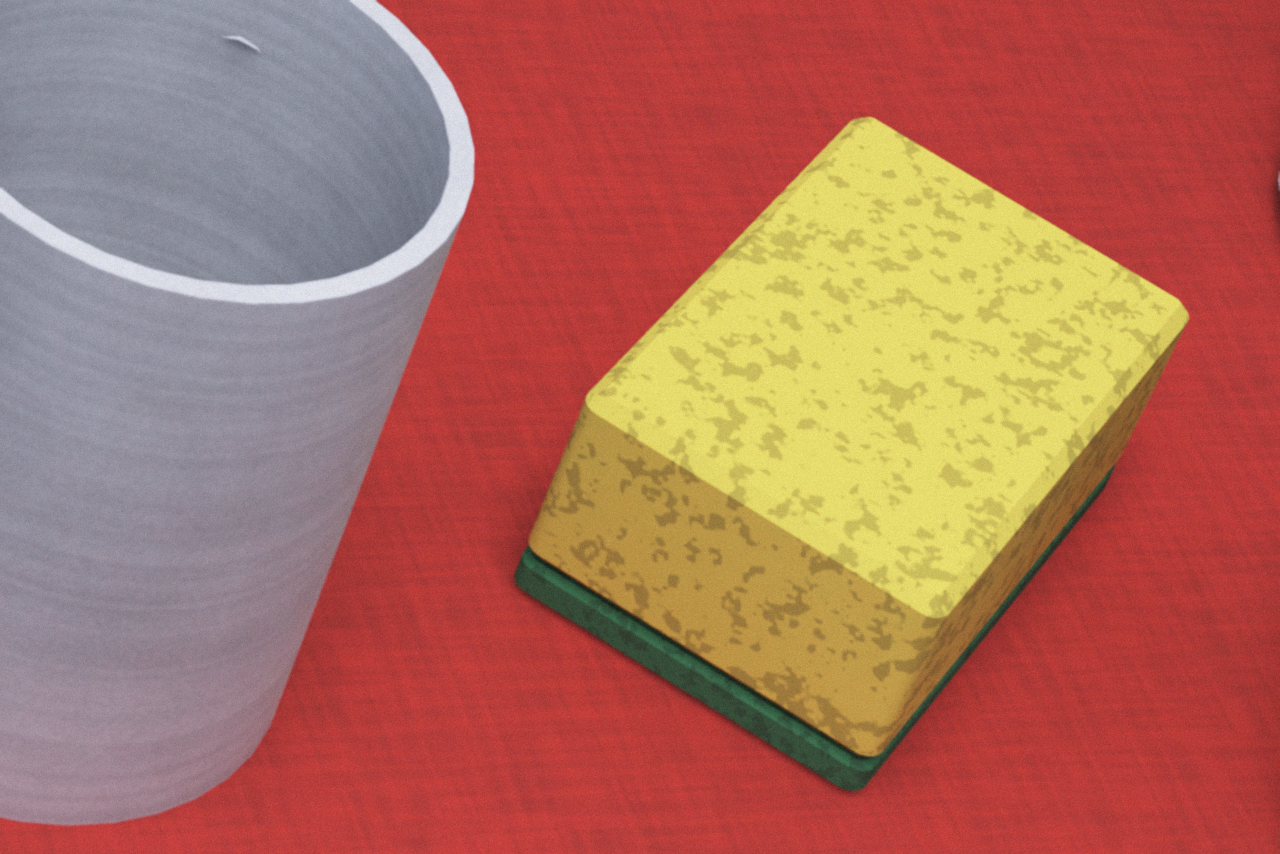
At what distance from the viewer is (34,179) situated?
2.397ft

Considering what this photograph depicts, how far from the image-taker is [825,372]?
769 mm

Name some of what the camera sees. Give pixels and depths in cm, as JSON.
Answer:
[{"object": "sponge", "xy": [849, 449], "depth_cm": 75.9}]

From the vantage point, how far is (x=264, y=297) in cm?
66.1

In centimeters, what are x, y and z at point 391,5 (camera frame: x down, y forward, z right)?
(-6.4, 86.0, -3.7)

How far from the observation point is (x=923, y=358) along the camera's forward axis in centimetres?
77.8

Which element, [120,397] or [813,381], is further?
[813,381]

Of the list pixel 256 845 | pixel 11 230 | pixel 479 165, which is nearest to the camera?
pixel 11 230

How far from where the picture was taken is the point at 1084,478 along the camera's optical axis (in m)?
0.797

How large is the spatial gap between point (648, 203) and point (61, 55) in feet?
0.487

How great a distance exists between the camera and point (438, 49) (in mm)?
856

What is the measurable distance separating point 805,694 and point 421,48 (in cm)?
11.1

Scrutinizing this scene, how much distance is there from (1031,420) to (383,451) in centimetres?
9.0

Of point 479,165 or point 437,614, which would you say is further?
point 479,165

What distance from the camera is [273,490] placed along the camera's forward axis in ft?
2.253

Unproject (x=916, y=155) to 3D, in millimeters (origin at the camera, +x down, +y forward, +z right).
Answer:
(-39, 810, 39)

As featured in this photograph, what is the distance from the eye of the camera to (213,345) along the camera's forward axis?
664 millimetres
